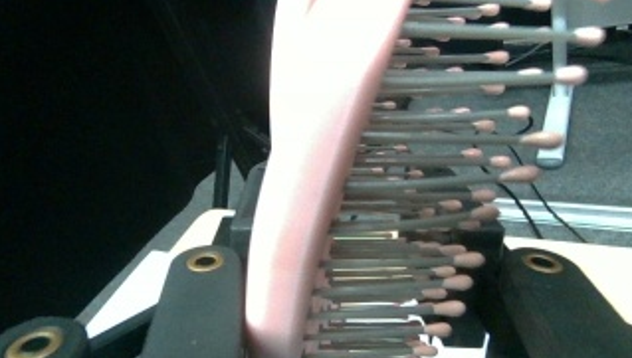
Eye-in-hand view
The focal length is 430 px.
Give me the range from the camera to the brush at [312, 163]. [centimeters] Just the number.
5.6
Camera distance of the point at [335, 188]? [centimeters] Just the number.
5.8
Is the point at [78, 38] more remote from the camera than the point at [177, 50]? Answer yes or no.
no
Estimate the camera's range to the point at [537, 224]. [centimeters] Just the number.
115.6
At what distance from the camera does the point at [52, 42] appear? [centimeters] Just the number.
99.2
Which one is closer to the lens, the point at [88, 252] or the point at [246, 64], in this image?
point at [88, 252]
